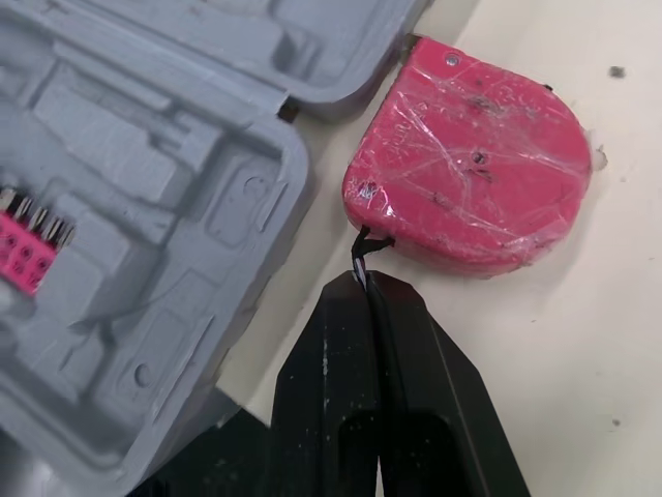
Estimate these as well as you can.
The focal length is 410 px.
The distance between the lens and the spot at pixel x=617, y=467 is 4 inches.
Along the camera's viewing axis, the spot at pixel x=572, y=326 is 4 inches out.
Measured from the camera, the spot at pixel x=118, y=428 is 5 inches away.
Along the camera's viewing axis, the spot at pixel x=503, y=96 is 4 inches out.
The camera sees the spot at pixel x=574, y=419 at a depth of 4 inches.
